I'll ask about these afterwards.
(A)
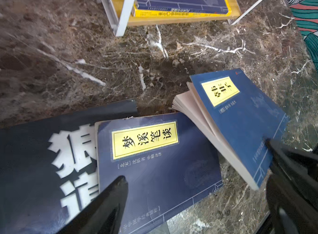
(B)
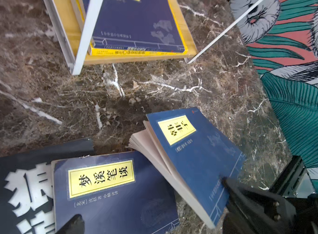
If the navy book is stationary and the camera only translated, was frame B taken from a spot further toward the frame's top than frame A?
yes
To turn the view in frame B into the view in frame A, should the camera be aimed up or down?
down
